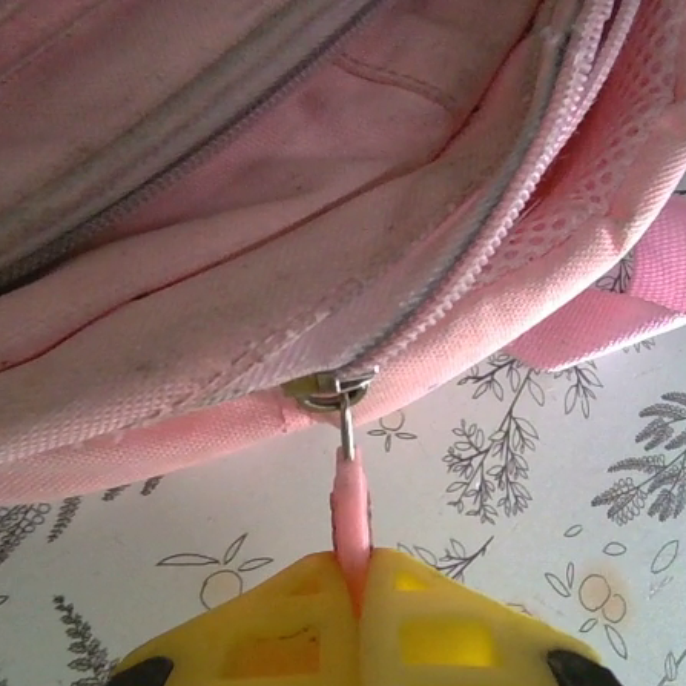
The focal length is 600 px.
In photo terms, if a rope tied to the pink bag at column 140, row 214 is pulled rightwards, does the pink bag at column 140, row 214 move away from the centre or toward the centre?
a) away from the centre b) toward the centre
b
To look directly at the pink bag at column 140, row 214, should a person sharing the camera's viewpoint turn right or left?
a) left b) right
a
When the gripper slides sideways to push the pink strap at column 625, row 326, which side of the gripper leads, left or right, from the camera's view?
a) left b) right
b
